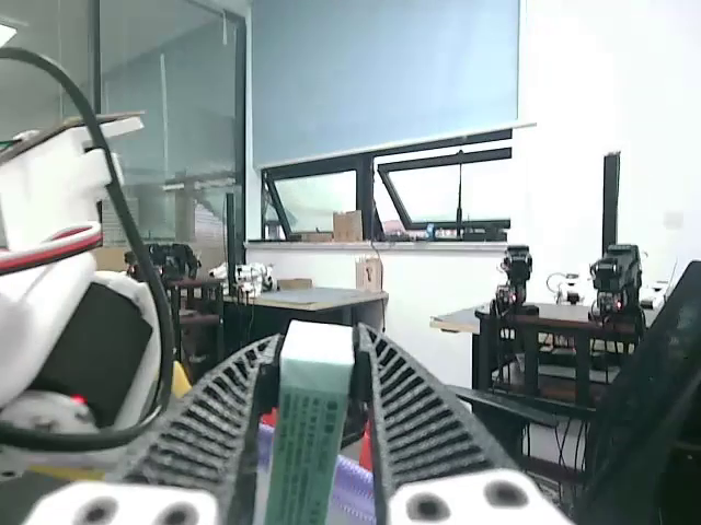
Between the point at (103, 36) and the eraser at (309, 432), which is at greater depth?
The point at (103, 36).
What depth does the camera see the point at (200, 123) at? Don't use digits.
Three hundred centimetres.
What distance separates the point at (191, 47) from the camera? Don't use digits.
Two hundred ninety-three centimetres.
